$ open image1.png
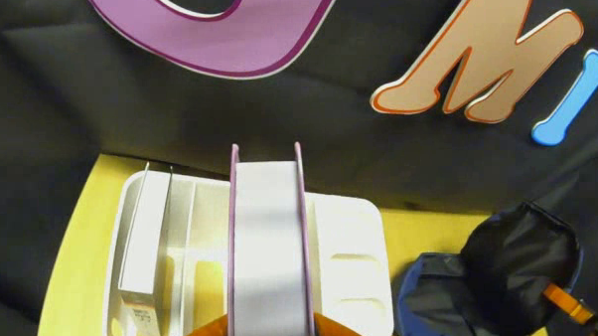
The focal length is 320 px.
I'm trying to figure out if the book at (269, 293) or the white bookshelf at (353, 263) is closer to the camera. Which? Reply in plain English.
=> Between the book at (269, 293) and the white bookshelf at (353, 263), the one that comes first in depth is the book.
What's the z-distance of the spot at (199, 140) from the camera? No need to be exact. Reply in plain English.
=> From the look of it, the spot at (199, 140) is 44 cm from the camera.
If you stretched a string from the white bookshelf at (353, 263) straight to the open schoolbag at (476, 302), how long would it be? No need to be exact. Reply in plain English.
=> In the real scene, the white bookshelf at (353, 263) and the open schoolbag at (476, 302) are separated by 37 cm, point to point.
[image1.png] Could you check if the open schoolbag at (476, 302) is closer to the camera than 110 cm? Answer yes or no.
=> Yes.
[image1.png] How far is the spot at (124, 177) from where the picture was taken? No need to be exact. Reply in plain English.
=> The distance from the camera to the spot at (124, 177) is 52 cm.
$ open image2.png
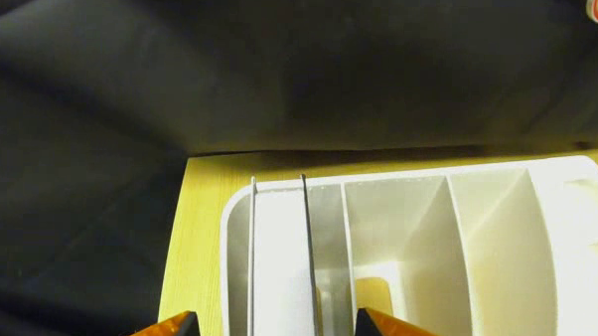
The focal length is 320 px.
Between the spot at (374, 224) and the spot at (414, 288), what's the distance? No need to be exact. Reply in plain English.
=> As the crow flies, the spot at (374, 224) to the spot at (414, 288) is 11 cm.
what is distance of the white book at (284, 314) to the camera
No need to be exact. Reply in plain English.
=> The white book at (284, 314) sits 12 cm from the camera.
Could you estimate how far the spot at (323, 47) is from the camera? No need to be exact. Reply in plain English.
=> In this image, the depth of the spot at (323, 47) is roughly 20 cm.
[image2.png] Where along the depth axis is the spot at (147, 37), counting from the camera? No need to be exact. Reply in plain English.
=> Along the camera's viewing axis, the spot at (147, 37) is 18 cm out.
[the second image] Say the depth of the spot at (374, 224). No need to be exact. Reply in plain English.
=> The distance from the camera to the spot at (374, 224) is 26 cm.
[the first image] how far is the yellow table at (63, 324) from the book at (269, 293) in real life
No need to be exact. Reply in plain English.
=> From the book at (269, 293) to the yellow table at (63, 324) it is 40 cm.
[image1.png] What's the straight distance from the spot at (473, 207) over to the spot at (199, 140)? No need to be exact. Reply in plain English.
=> The straight-line distance between the spot at (473, 207) and the spot at (199, 140) is 75 cm.
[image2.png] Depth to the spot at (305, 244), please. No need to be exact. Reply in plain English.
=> The spot at (305, 244) has a depth from the camera of 14 cm.
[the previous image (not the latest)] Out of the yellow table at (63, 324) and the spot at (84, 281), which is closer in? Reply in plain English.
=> The nearer to the camera, of the yellow table at (63, 324) and the spot at (84, 281), is the yellow table at (63, 324).
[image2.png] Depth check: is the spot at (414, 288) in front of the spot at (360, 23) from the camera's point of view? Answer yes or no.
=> No.
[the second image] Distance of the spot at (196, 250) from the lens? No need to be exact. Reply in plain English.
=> The range from the camera to the spot at (196, 250) is 34 cm.
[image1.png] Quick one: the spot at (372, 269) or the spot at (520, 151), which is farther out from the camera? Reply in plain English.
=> Of the spot at (520, 151) and the spot at (372, 269), the more distant from the viewpoint is the spot at (520, 151).
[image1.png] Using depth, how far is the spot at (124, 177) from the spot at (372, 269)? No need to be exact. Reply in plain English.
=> The spot at (124, 177) and the spot at (372, 269) are 46 cm apart.
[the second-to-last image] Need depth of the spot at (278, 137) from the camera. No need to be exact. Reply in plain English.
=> The camera sees the spot at (278, 137) at a depth of 45 cm.
